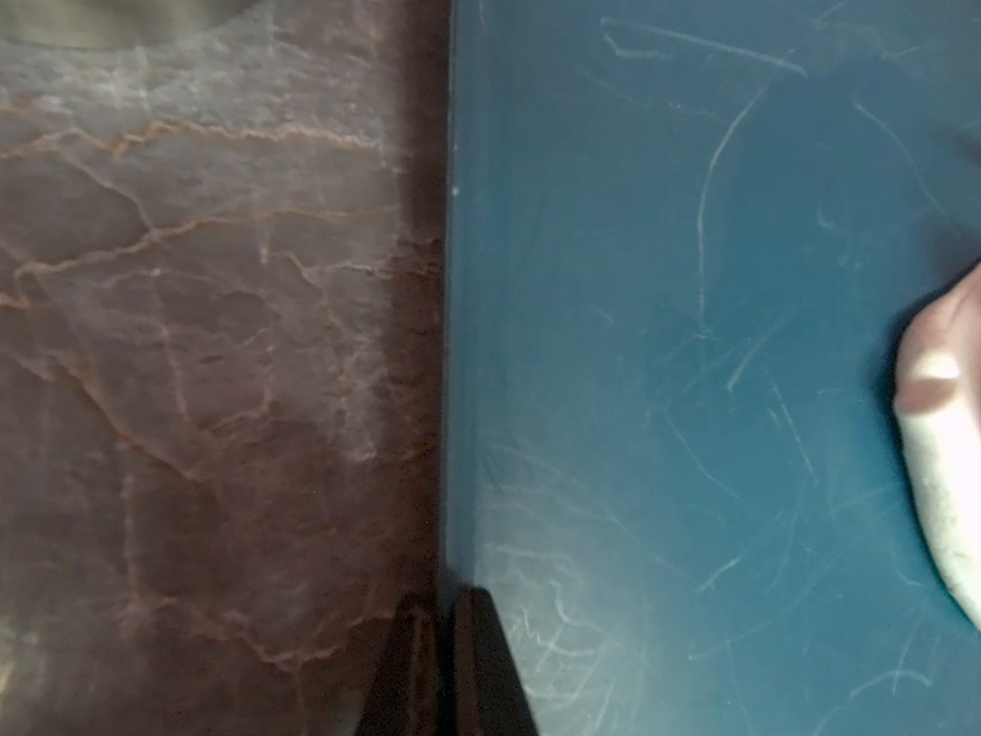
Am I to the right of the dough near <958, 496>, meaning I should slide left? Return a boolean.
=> false
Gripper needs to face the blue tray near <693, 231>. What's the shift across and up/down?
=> 4.9 centimetres right, then 4.8 centimetres up
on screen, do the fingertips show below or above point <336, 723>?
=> above
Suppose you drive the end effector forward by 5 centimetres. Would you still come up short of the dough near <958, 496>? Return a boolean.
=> false
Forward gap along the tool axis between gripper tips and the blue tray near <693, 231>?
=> 4.4 centimetres
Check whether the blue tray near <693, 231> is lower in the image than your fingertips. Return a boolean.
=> false
